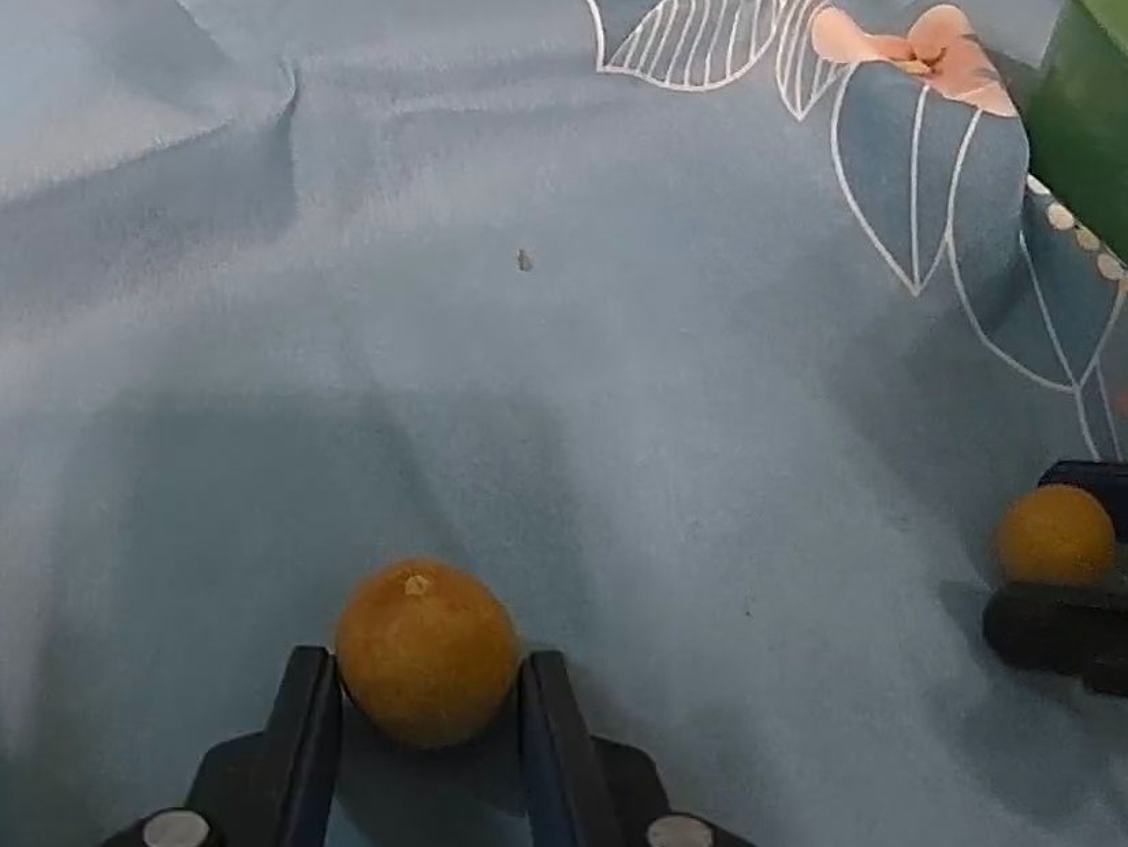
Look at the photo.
Query: Does the small yellow-orange fruit surpass 10 mm in width?
Result: Yep.
Query: Which is nearer to us in this shot, the small yellow-orange fruit or the blue flowered cloth? Use a full sentence.
Result: Of the small yellow-orange fruit and the blue flowered cloth, the camera is closer to the small yellow-orange fruit.
Query: If you stretched a string from the blue flowered cloth @ (164, 226) straight to the small yellow-orange fruit @ (428, 656), how long would it be? (in mm) Use a full sentence.
Result: The straight-line distance between the blue flowered cloth and the small yellow-orange fruit is 101 mm.
